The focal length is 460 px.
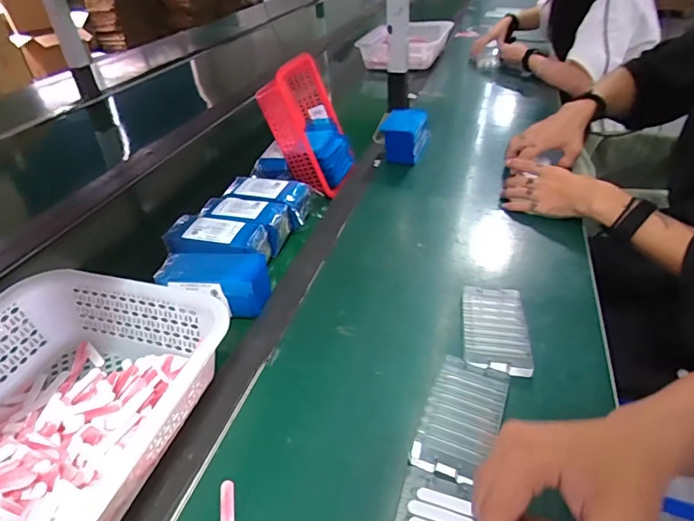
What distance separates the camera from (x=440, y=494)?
1.213 feet

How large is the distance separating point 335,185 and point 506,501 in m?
0.600

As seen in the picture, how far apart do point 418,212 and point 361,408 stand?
0.388 metres

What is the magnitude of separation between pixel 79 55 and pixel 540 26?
151.8 cm

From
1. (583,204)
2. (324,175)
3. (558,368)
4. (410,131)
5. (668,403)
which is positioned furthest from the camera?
(410,131)

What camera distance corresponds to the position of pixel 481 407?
43.4 cm

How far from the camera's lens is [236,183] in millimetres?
728

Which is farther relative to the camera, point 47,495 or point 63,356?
point 63,356

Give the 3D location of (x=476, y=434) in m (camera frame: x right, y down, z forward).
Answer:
(0.115, 0.154, 0.411)

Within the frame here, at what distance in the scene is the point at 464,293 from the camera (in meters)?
0.565

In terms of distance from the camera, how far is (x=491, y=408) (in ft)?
1.418

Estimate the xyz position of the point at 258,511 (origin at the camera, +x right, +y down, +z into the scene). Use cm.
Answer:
(-7.1, 20.3, 37.7)

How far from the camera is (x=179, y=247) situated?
604mm

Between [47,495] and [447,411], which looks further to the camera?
[447,411]

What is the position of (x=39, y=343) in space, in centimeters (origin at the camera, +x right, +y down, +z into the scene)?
(-34.7, 9.3, 51.8)

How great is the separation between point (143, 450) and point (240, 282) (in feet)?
0.668

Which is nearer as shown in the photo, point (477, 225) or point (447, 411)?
point (447, 411)

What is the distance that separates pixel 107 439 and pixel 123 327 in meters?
0.152

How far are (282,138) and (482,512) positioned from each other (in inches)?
24.86

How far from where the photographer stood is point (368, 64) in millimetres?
1522

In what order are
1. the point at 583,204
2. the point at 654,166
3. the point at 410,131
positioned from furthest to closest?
the point at 654,166 → the point at 410,131 → the point at 583,204

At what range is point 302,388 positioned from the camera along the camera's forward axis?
0.469 m

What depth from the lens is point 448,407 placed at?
437mm
